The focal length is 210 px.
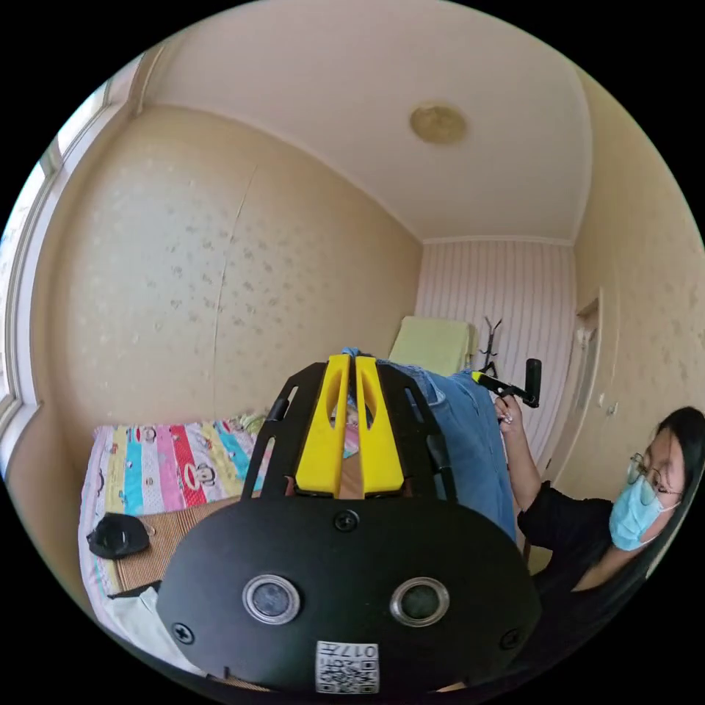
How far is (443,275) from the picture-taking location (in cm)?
268.6

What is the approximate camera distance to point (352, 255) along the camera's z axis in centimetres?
199.7

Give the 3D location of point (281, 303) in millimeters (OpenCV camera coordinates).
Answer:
(-616, -471, 1614)

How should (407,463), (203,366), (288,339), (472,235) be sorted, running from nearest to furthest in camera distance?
(407,463)
(203,366)
(288,339)
(472,235)

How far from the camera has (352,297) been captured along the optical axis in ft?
6.957

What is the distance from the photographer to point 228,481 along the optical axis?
85.7 cm

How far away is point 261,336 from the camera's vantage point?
5.104ft

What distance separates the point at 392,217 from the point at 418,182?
2.314ft

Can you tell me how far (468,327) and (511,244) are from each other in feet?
4.398

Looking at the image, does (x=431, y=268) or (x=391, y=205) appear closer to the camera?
(x=391, y=205)

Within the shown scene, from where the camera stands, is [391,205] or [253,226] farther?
[391,205]

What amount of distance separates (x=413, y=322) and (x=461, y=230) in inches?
57.44

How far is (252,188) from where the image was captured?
1.160 meters

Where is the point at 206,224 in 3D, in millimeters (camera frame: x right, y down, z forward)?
(-1051, -958, 1038)

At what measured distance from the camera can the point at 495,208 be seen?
5.166 ft

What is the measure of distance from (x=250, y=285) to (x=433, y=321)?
2.049 metres

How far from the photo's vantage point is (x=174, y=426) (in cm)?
109.1

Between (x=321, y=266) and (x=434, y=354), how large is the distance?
1.611 meters

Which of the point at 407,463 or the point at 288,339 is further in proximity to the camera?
the point at 288,339

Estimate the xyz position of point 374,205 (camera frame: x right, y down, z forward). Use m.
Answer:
(0.212, -1.817, 2.024)

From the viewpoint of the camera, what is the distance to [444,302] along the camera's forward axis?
8.825 feet

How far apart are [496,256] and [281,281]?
2.628m

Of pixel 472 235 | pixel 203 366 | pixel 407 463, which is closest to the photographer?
pixel 407 463
